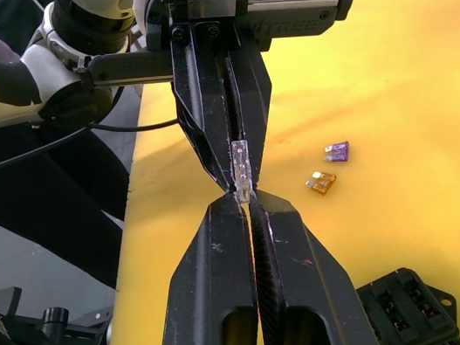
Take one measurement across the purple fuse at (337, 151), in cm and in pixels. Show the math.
Actual size ≈ 1.7 cm
Edges: (326, 151), (348, 151)
Apparent size = 348 − 326 = 22 px
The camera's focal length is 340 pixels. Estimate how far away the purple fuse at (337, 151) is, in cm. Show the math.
Distance = focal length × actual size ÷ apparent size = 340 × 1.7 ÷ 22 = 26.3 cm
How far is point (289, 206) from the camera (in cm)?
8.2
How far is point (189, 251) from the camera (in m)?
0.069
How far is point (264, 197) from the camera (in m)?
0.090
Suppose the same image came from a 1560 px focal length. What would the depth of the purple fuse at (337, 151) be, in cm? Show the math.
Distance = focal length × actual size ÷ apparent size = 1560 × 1.7 ÷ 22 = 120.5 cm
